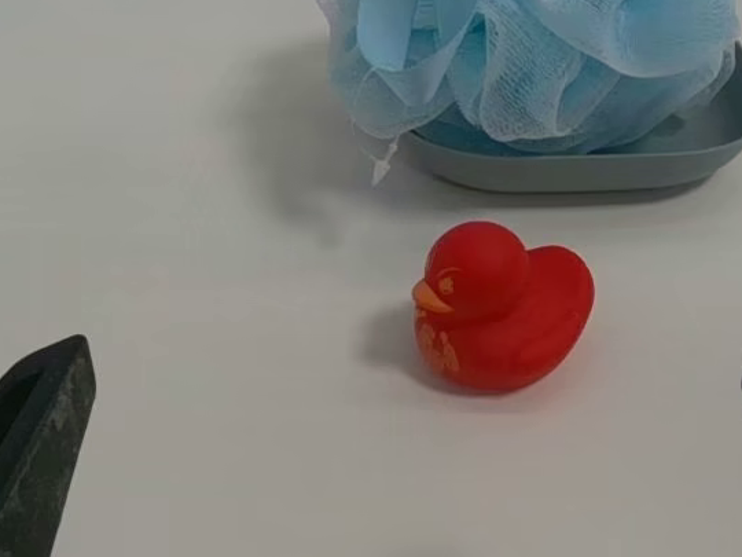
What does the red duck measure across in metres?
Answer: 0.044 m
